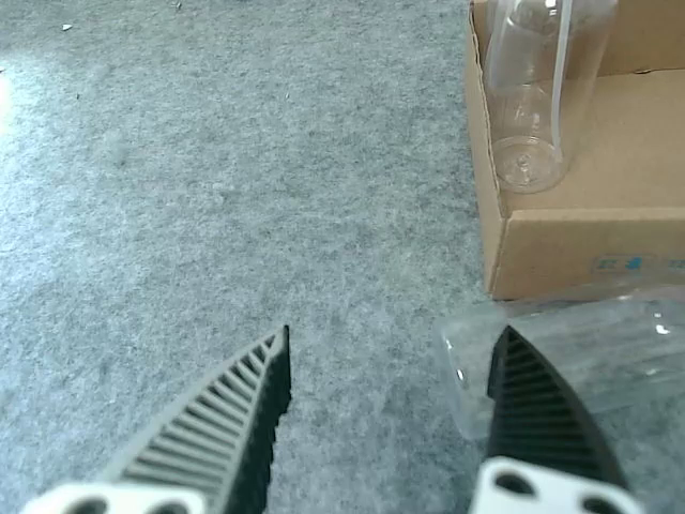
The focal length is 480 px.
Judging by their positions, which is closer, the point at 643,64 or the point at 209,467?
the point at 209,467

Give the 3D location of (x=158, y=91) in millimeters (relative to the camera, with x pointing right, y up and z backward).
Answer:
(-126, 117, -335)

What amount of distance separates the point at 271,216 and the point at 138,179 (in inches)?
3.67

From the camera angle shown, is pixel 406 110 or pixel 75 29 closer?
pixel 406 110

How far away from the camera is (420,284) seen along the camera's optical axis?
0.219m

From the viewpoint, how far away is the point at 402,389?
0.199 meters

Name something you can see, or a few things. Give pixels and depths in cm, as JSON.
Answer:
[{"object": "loose bottle", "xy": [600, 348], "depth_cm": 18.8}]

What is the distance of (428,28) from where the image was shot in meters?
0.319

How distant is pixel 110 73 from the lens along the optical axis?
35.8 centimetres

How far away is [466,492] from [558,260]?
93 millimetres

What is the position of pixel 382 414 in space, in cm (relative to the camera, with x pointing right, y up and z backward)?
(1.7, -6.2, -19.5)

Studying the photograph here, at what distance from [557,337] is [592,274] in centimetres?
3.0

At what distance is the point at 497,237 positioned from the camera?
0.188m

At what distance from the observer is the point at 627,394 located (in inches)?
6.89

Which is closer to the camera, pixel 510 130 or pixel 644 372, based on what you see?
pixel 644 372

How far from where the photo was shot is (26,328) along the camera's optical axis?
0.248m

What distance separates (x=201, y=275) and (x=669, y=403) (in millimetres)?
207

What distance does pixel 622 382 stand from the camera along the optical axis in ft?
0.584
